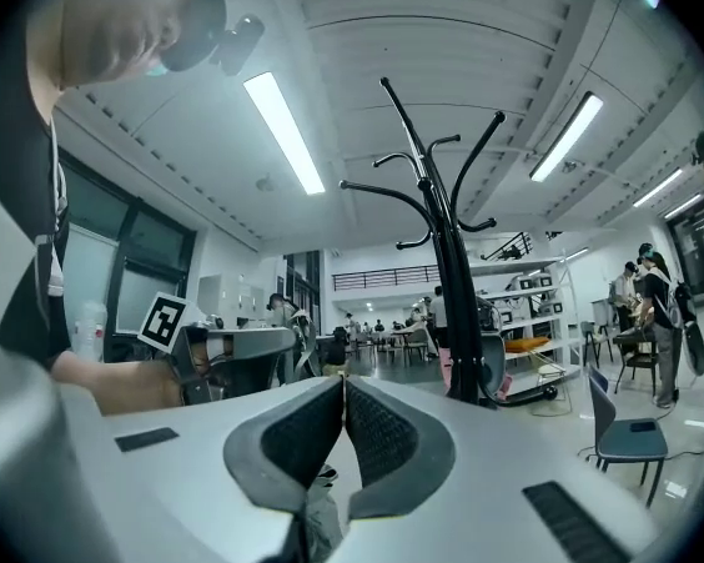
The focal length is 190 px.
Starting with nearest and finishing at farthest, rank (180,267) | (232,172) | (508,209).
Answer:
(232,172)
(180,267)
(508,209)

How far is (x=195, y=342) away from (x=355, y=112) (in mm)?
1919

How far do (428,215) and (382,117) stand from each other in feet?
5.51

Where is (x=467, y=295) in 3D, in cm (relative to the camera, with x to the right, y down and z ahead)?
(19.8, 2.3, 29.8)

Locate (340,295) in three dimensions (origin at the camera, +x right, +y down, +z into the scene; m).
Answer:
(-0.279, 0.327, 4.453)

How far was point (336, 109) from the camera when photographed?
1268mm

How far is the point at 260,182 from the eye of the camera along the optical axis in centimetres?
153.3

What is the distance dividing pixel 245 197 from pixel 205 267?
3.495 feet

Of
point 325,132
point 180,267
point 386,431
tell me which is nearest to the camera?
point 386,431

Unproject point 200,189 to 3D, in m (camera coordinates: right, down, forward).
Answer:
(-1.880, -1.166, 1.825)

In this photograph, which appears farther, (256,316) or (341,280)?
(341,280)

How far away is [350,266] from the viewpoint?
4.64 meters

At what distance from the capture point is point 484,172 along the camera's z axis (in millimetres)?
1964

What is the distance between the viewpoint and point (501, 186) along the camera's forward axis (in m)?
1.93

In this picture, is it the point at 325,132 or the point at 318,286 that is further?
the point at 318,286

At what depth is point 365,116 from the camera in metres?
1.36

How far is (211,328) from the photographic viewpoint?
18.9 centimetres

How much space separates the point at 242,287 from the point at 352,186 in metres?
2.39

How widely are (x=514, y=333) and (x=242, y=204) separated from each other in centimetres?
447.8

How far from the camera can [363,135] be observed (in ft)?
5.09

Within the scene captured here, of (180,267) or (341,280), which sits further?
(341,280)

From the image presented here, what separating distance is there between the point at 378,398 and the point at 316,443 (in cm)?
3.9

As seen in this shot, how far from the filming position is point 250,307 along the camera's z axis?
241.0 cm
